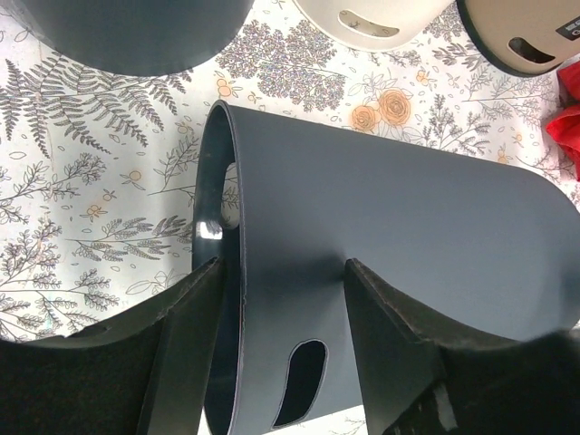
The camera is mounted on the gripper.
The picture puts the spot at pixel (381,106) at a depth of 36.7 centimetres.
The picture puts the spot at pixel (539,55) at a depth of 39.5 centimetres.
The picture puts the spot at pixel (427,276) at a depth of 17.4 centimetres.
